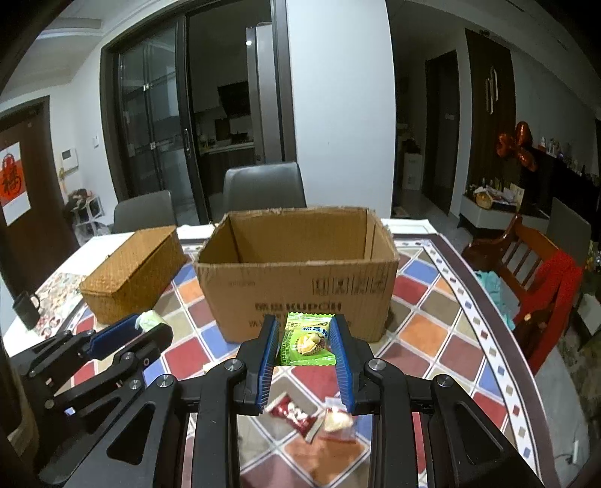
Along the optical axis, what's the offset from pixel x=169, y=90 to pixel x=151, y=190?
About 17.4 inches further away.

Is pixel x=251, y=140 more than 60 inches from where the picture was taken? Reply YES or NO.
YES

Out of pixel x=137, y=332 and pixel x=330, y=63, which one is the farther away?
That's pixel x=330, y=63.

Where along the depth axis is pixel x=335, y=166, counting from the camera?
About 51.4 inches.

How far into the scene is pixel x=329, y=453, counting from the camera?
Looks like 7.4 inches.

